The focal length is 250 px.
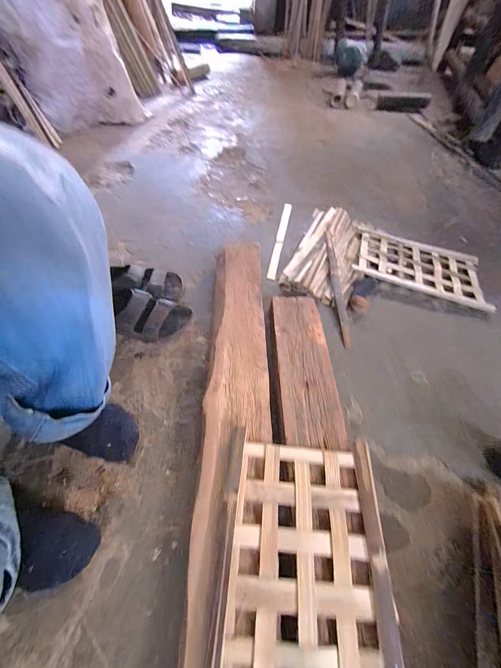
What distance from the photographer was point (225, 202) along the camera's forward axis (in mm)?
905

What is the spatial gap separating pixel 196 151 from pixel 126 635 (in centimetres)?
147.3

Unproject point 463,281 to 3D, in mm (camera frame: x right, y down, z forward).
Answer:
(604, -150, 703)

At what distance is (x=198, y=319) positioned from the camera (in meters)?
0.597

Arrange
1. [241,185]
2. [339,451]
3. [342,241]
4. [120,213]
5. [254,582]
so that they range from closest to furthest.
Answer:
[254,582] < [339,451] < [342,241] < [120,213] < [241,185]

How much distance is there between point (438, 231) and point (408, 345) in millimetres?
622

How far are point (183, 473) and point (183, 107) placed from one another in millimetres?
2013

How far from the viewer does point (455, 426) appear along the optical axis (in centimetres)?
47.9

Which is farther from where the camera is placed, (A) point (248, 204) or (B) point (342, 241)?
(A) point (248, 204)

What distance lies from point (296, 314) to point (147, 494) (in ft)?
1.460

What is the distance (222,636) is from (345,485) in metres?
0.237

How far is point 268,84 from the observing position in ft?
5.049

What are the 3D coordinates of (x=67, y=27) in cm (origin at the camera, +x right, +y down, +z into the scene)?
(-72.2, -120.8, 97.9)

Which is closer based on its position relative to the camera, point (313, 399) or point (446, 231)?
point (313, 399)

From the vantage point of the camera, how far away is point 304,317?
56.6cm

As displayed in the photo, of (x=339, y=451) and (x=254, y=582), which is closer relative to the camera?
(x=254, y=582)

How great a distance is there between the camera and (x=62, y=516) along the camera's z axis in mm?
398

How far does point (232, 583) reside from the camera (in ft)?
1.043

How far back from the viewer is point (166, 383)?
53.2 centimetres

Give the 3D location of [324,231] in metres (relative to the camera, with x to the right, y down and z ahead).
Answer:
(0.229, -0.318, 0.772)

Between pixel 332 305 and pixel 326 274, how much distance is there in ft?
0.310

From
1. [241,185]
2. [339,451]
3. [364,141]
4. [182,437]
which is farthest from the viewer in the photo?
[364,141]

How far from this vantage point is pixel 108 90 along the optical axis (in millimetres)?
1136
